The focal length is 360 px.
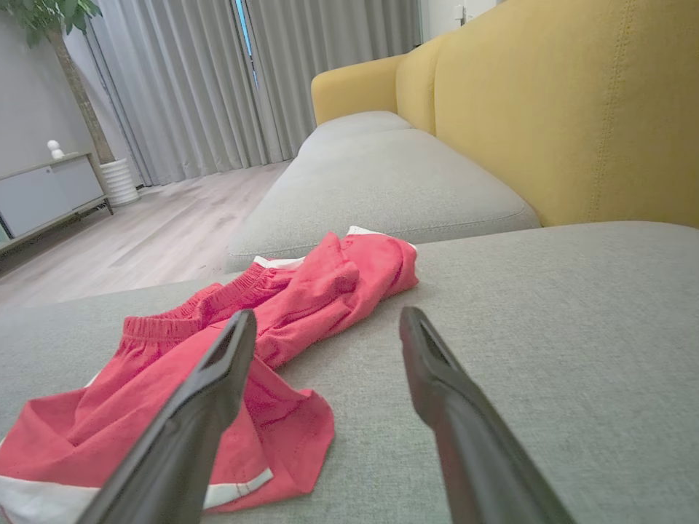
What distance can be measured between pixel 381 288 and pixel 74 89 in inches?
138.37

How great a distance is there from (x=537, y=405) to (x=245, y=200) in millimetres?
2394

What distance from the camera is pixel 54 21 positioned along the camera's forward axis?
100.08 inches

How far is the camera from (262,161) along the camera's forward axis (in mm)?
3653

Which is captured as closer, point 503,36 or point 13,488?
point 13,488

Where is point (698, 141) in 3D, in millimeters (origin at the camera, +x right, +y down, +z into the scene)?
(448, -155, 485)

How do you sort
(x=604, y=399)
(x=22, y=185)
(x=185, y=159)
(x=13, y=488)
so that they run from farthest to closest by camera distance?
(x=185, y=159) > (x=22, y=185) > (x=604, y=399) > (x=13, y=488)

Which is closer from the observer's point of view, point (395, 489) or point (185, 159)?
point (395, 489)

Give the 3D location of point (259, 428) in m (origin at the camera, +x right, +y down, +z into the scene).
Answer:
(-0.051, 0.094, 0.194)

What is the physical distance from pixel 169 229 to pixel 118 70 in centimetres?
225.8

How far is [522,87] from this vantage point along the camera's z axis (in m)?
0.69

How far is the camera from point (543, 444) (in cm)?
18.1

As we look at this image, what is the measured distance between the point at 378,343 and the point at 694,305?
0.753ft

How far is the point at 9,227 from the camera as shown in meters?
1.86

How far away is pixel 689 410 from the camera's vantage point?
0.19 meters

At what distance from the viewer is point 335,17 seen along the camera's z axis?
124.92 inches

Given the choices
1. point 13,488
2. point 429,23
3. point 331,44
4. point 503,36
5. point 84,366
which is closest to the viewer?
point 13,488

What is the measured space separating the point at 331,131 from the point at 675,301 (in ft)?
6.15

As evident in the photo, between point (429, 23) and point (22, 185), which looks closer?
point (22, 185)

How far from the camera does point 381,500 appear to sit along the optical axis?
0.16 meters

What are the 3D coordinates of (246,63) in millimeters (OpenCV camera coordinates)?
(-933, -1787, 3308)

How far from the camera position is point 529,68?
65.5 centimetres

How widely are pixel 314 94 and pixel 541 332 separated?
2772 millimetres
